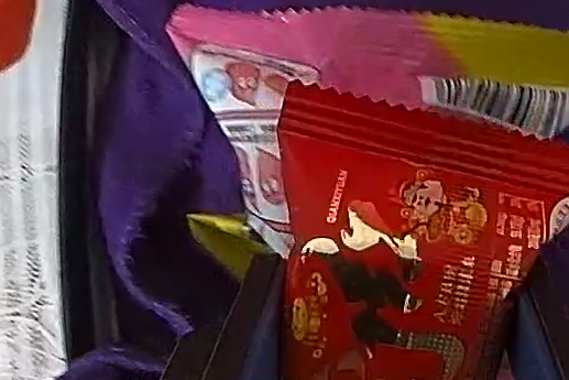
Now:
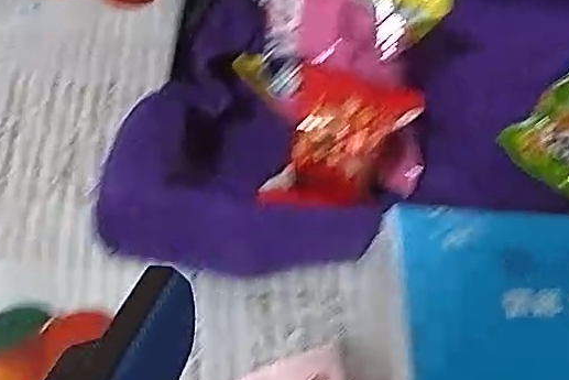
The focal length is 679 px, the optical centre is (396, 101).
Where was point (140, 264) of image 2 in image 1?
out of view
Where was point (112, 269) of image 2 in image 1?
out of view
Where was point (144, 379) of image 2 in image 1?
on the gripper
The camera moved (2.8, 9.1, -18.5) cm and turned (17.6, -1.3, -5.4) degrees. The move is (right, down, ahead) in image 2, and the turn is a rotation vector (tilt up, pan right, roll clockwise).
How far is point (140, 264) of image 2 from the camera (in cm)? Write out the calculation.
Same point in image 1: out of view, so can't triangulate
Depth by eye ≈ 27.1 cm
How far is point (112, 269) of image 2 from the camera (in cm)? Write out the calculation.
Same point in image 1: out of view, so can't triangulate
Depth by eye ≈ 26.5 cm
